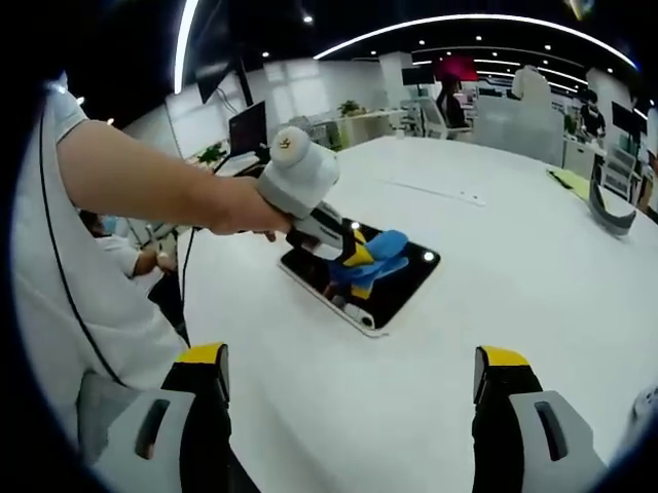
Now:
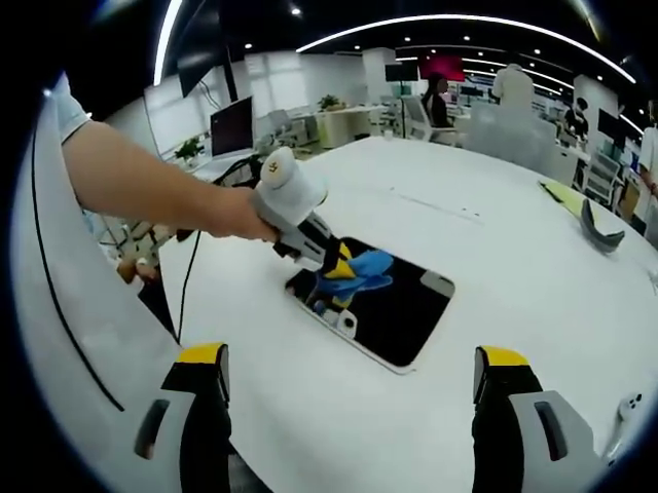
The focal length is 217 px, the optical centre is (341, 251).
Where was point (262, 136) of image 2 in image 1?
hidden
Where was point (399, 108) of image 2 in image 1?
[418, 112]
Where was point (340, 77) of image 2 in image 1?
[359, 83]
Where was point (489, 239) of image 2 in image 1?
[488, 219]
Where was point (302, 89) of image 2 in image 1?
[323, 96]
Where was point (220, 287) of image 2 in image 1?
[227, 265]
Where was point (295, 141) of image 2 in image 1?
hidden
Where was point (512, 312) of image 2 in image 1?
[508, 287]
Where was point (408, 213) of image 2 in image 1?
[408, 198]
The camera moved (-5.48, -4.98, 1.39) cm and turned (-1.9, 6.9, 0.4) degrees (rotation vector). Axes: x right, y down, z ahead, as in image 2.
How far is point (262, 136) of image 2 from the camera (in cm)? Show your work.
In image 1: hidden, so can't triangulate
Depth ≈ 344.3 cm
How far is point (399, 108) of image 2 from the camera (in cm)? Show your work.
In image 1: (418, 112)
Lens distortion: too large to triangulate
Depth ≈ 330.8 cm
